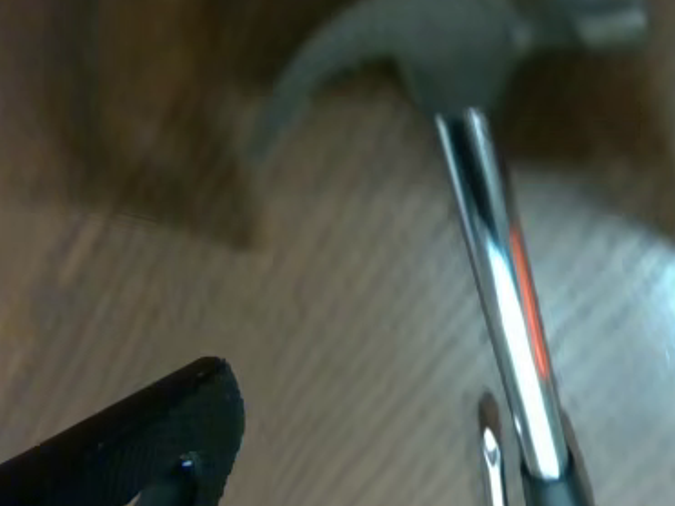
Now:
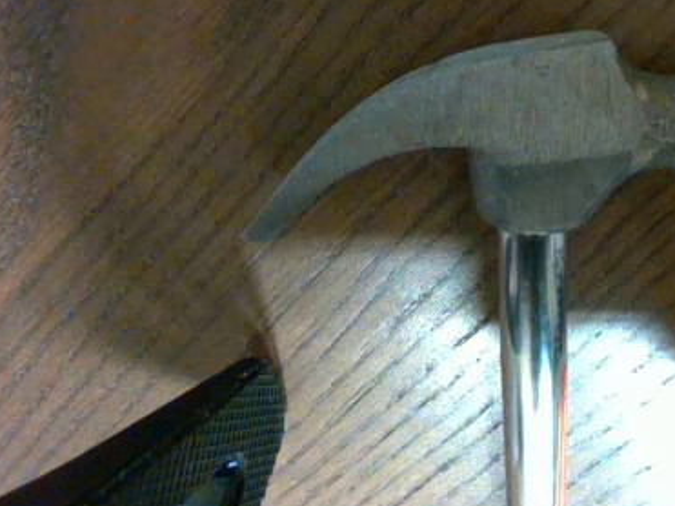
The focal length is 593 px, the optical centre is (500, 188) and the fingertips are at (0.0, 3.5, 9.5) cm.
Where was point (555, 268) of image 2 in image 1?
[485, 148]
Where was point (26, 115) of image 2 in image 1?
[74, 109]
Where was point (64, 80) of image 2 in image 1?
[97, 75]
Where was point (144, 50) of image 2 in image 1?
[149, 40]
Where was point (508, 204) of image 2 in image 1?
[429, 95]
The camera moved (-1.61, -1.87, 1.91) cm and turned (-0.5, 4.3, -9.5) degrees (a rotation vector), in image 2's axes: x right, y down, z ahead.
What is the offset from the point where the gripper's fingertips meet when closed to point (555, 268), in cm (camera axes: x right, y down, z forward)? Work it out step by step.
Same point in image 1: (485, 148)
Lens distortion: small
Corrected for the turn = (485, 148) rotated by (0.5, -4.3, 9.5) degrees = (448, 137)
Parallax in y = 137 − 268 = -131 px
Pixels from centre = 137 − 188 = -51 px
Depth = (focal length × move down − pixels from centre × move ahead) ÷ parallax = (593 × (-1.87) − (-51) × 1.91) ÷ (-131) = (-1108.91 − (-97.41)) ÷ (-131) = -1011.5 ÷ (-131) = 7.7 cm
Right of the camera = (x − centre x) × depth ÷ focal length = (555 − 500) × 7.7 ÷ 593 = 0.7 cm
Down from the camera = (y − centre y) × depth ÷ focal length = (268 − 188) × 7.7 ÷ 593 = 1.0 cm
Offset = (right, down, depth) − fingertips = (0.7, 1.0, 7.7) − (0.0, 3.5, 9.5) = (0.7, -2.5, -1.8) cm
Would the fingertips close on that exact spot? no
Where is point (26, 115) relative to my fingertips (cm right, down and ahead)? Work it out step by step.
Same point in image 1: (74, 109)
Lens distortion: small
Corrected for the turn = (74, 109) rotated by (0.5, -4.3, 9.5) degrees = (23, 22)
Parallax in y = 22 − 115 = -93 px
Pixels from centre = 22 − 188 = -166 px
Depth = (focal length × move down − pixels from centre × move ahead) ÷ parallax = (593 × (-1.87) − (-166) × 1.91) ÷ (-93) = (-1108.91 − (-317.06)) ÷ (-93) = -791.85 ÷ (-93) = 8.5 cm
Right of the camera = (x − centre x) × depth ÷ focal length = (26 − 500) × 8.5 ÷ 593 = -6.8 cm
Down from the camera = (y − centre y) × depth ÷ focal length = (115 − 188) × 8.5 ÷ 593 = -1.0 cm
Offset = (right, down, depth) − fingertips = (-6.8, -1.0, 8.5) − (0.0, 3.5, 9.5) = (-6.8, -4.5, -1.0) cm
Would the fingertips close on that exact spot? no
